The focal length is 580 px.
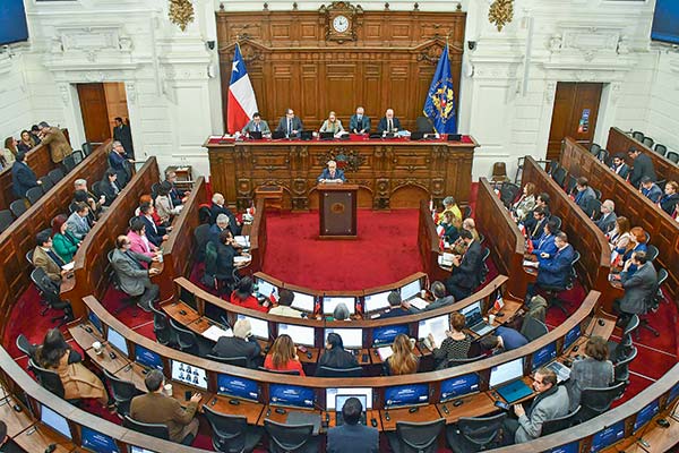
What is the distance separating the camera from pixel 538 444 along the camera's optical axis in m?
4.52

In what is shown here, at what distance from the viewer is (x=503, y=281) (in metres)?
7.06

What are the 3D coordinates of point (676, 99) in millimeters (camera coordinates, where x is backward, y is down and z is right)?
(-12320, -2710, 7167)

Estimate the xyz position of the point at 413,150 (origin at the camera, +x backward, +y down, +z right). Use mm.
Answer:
(-11289, -1490, 1446)

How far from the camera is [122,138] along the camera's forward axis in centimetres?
1389

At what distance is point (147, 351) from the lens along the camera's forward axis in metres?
5.90

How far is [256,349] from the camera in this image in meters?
5.93

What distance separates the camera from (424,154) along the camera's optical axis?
1136 cm

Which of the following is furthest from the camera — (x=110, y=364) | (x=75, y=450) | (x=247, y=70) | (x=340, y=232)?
(x=247, y=70)

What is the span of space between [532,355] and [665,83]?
9654 millimetres

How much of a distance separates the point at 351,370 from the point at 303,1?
927 centimetres

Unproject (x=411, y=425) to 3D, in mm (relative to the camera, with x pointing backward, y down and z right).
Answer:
(-4801, 1647, 596)

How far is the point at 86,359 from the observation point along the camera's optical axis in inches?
256

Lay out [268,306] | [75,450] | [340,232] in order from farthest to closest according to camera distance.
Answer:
[340,232]
[268,306]
[75,450]

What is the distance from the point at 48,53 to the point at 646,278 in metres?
12.5

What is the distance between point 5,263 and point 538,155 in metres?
11.2

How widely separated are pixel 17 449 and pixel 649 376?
22.5ft

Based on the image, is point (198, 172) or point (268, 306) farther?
point (198, 172)

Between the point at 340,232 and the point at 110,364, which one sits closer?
the point at 110,364

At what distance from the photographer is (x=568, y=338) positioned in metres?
6.36

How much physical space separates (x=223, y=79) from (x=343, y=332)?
8484mm

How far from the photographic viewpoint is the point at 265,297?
287 inches

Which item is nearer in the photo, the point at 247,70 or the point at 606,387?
the point at 606,387
